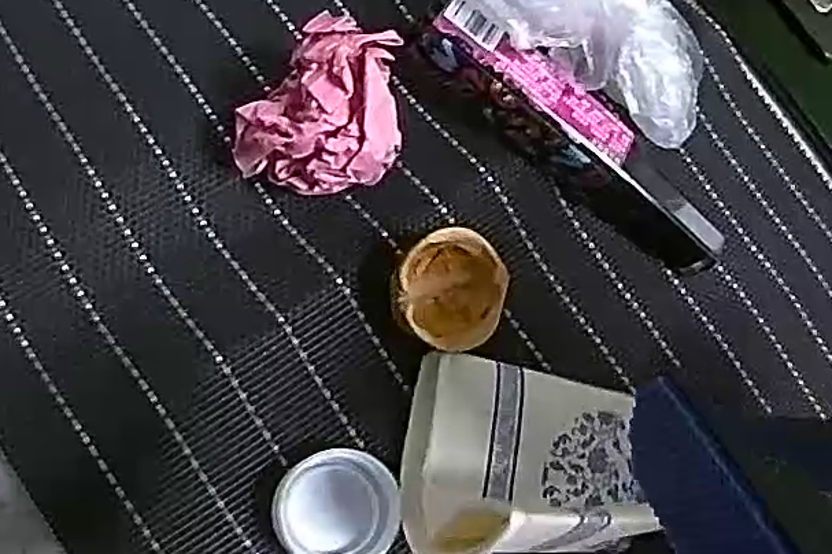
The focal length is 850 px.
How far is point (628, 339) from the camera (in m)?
0.248
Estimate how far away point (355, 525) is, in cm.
20.3
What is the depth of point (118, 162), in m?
0.241
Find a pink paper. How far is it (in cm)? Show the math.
Position in the image: (324, 135)
Opposite edges: (317, 15), (317, 194)
Apparent span = 194 - 15 = 179 px
Actual span ≈ 4.7 cm
Depth = focal length × actual span / apparent span = 850 × 4.7 / 179 = 22.3 cm
